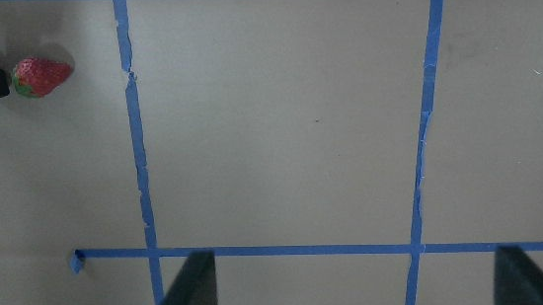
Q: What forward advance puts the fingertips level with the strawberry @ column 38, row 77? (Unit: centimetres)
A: 18.4 cm.
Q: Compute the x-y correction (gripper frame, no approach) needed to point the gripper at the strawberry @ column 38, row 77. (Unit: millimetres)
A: Left: 222 mm, then up: 51 mm.
